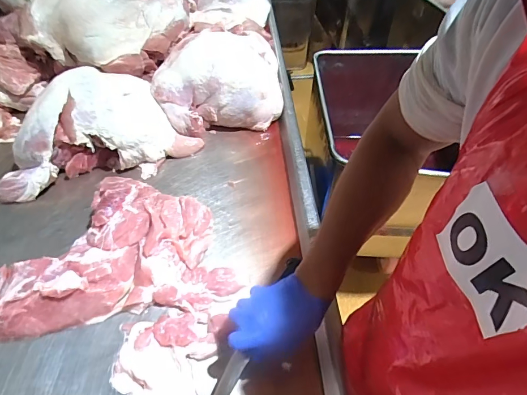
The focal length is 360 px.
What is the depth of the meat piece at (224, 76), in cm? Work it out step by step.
Edges: (150, 83), (280, 83)
Actual size ≈ 32.9 cm
Size in the image = 280 − 150 = 130 px
Depth = focal length × actual size ÷ size in the image = 360 × 32.9 ÷ 130 = 91.1 cm
